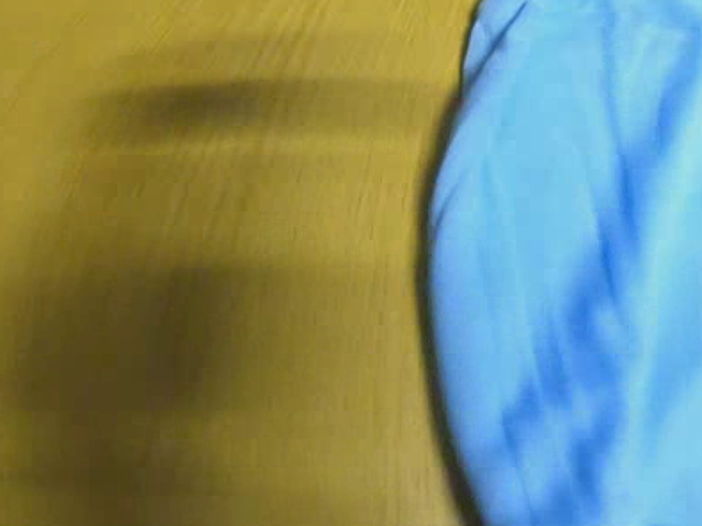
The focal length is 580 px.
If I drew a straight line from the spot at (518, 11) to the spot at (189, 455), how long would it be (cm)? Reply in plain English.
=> Straight-line distance, the spot at (518, 11) to the spot at (189, 455): 19.9 cm.
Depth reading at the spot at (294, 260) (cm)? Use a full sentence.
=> In this image, the depth of the spot at (294, 260) is roughly 16.0 cm.
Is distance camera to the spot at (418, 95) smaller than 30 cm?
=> yes
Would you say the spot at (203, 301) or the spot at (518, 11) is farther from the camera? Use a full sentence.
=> Depth comparison of the spot at (203, 301) and the spot at (518, 11): the farther is the spot at (518, 11).
